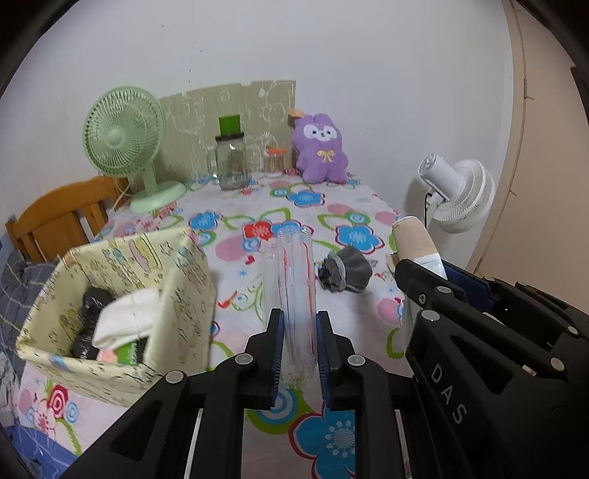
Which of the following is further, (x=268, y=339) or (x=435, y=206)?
(x=435, y=206)

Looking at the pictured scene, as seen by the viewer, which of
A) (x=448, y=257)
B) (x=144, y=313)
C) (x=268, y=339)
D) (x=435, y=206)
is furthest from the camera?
(x=448, y=257)

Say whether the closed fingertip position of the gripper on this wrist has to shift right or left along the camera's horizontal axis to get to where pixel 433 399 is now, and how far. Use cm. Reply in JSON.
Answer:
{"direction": "right", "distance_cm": 3.9}

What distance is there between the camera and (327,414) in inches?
6.18

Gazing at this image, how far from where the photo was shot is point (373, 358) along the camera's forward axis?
199mm

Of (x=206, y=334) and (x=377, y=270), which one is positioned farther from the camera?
(x=377, y=270)

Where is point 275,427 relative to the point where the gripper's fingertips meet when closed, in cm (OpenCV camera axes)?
(-1.7, 10.5, 1.8)

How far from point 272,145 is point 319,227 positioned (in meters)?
0.381

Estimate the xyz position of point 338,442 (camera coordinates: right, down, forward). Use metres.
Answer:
(0.033, 0.149, 0.135)

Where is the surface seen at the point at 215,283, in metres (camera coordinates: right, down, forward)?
(-0.106, 0.034, 0.282)

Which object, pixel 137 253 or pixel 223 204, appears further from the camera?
pixel 223 204

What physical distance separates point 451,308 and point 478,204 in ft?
2.224

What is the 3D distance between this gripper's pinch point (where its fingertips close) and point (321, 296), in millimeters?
138

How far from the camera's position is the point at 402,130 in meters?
0.634

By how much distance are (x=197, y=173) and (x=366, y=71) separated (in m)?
0.617

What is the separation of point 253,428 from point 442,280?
17.7 centimetres

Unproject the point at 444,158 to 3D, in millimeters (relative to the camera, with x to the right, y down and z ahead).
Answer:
(600, -402, 715)

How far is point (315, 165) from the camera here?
20.94 inches

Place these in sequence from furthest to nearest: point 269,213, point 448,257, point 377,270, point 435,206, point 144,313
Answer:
point 448,257
point 435,206
point 269,213
point 377,270
point 144,313

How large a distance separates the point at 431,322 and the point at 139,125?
537mm

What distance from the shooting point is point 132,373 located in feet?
0.290

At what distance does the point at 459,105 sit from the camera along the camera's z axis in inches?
22.56

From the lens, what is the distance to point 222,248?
344 mm

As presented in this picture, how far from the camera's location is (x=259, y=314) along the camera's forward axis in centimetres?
24.5

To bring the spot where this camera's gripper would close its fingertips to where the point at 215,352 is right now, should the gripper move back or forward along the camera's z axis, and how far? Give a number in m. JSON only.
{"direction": "forward", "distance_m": 0.074}

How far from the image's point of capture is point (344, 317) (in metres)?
0.240

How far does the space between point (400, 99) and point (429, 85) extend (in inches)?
6.19
